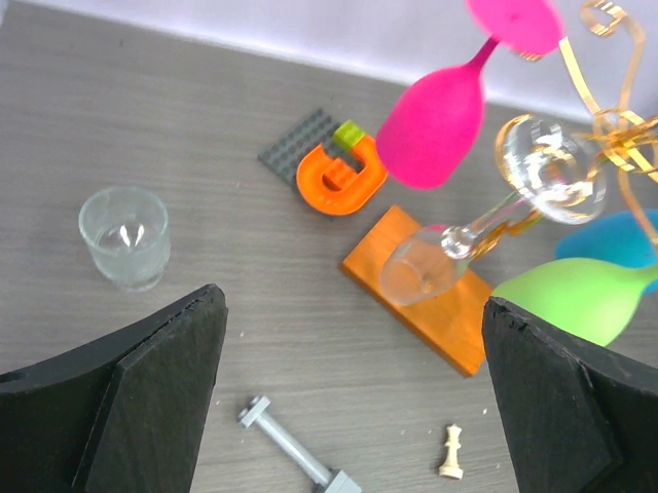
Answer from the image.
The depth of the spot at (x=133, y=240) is 42.5 cm.
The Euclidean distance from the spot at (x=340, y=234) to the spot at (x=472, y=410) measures 27.2 cm.
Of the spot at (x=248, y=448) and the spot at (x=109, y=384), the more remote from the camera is the spot at (x=248, y=448).
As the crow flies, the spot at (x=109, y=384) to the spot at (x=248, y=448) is 40.9 cm.
